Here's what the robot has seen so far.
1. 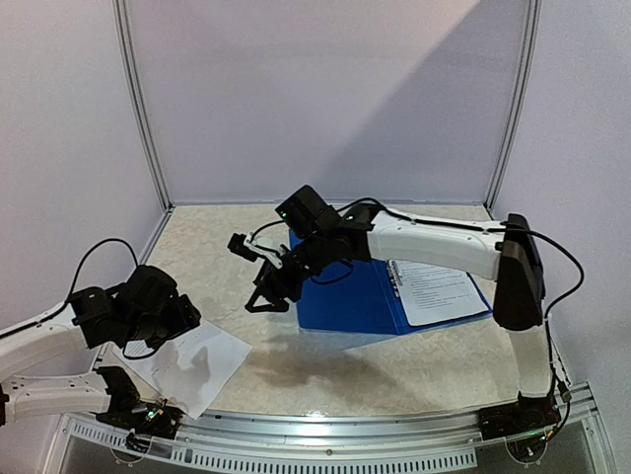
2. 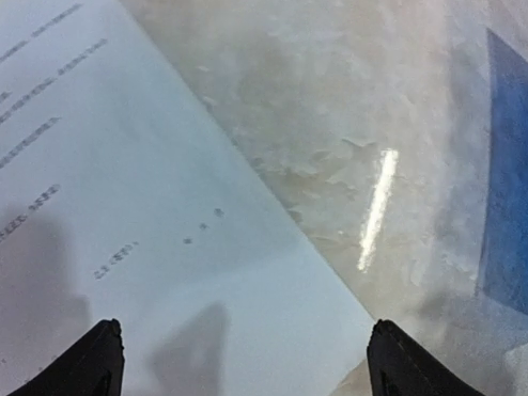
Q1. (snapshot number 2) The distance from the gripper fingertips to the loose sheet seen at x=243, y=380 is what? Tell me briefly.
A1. roughly 0.108 metres

